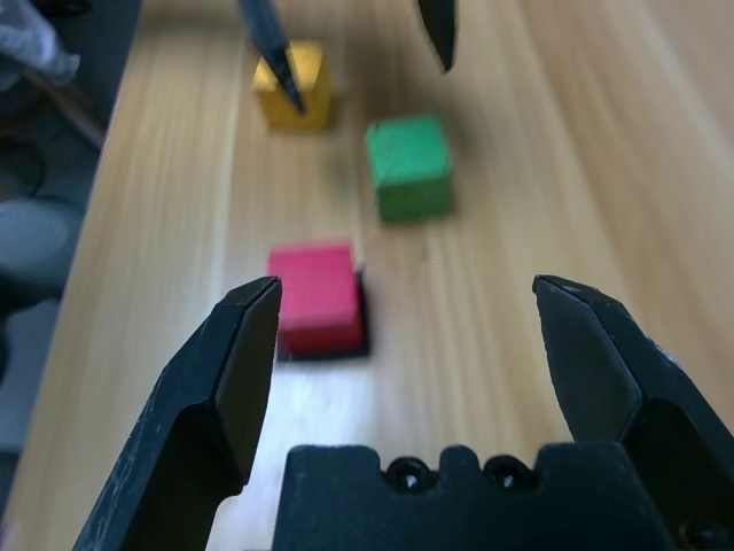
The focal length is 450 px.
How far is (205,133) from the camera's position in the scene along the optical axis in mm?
293

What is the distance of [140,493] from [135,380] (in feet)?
0.542

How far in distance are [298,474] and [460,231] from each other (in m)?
0.204

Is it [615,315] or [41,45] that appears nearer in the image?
[615,315]

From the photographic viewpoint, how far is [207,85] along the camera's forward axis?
1.041 ft

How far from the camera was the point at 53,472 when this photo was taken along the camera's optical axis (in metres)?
0.194

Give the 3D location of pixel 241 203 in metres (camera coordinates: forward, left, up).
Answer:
(0.263, 0.070, 0.042)

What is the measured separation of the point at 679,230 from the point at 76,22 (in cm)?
206.9

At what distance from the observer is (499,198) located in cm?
25.7

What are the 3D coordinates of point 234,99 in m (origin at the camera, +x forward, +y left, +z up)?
(0.309, 0.087, 0.121)

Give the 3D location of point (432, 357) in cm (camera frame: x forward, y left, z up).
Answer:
(21.3, -3.4, -3.9)

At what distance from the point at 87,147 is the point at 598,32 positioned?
4.352 feet

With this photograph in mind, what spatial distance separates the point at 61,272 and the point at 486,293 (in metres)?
0.418

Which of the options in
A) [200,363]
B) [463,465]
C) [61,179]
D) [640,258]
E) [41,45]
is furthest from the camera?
[61,179]

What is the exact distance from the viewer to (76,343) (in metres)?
0.224

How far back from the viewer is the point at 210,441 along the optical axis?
0.086m

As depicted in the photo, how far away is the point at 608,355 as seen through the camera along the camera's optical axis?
86mm

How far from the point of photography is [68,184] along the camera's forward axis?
1.179 m

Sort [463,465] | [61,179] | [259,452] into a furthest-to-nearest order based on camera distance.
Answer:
[61,179] > [259,452] > [463,465]

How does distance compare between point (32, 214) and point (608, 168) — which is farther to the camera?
point (32, 214)

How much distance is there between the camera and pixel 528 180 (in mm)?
263

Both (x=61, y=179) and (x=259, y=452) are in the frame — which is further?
(x=61, y=179)

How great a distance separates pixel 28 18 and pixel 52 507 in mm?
1144
